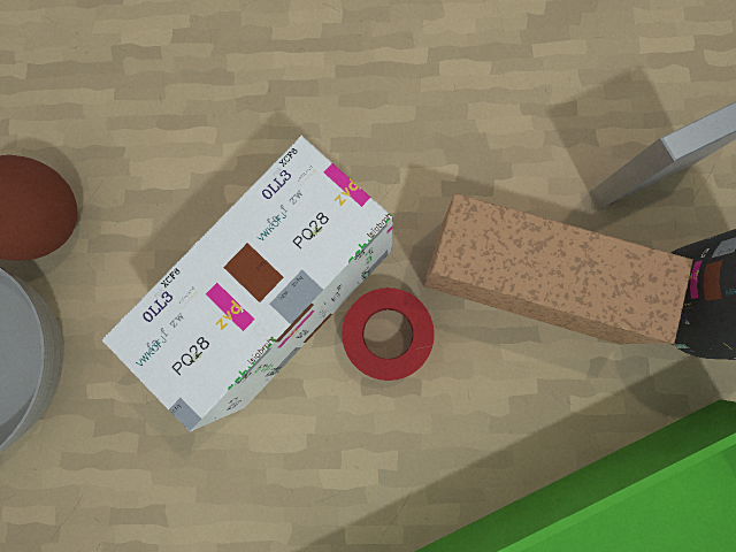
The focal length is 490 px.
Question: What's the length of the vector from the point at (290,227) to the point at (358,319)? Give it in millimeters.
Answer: 88 millimeters

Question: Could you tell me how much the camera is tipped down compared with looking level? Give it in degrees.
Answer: 82 degrees

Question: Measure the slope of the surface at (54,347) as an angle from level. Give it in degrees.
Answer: 74 degrees

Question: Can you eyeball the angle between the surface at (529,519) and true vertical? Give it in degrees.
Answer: 0 degrees

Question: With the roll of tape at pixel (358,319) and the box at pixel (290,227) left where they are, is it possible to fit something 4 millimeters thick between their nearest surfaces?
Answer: Yes

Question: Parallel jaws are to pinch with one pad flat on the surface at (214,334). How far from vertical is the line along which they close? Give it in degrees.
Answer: 0 degrees

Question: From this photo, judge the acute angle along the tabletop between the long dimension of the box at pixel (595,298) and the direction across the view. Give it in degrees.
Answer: 17 degrees

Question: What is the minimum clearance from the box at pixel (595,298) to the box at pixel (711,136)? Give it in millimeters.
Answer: 37 millimeters

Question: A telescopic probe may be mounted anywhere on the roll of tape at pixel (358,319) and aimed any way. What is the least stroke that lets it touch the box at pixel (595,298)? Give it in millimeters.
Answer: 11 millimeters

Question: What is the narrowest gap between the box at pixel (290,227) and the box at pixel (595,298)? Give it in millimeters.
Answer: 27 millimeters

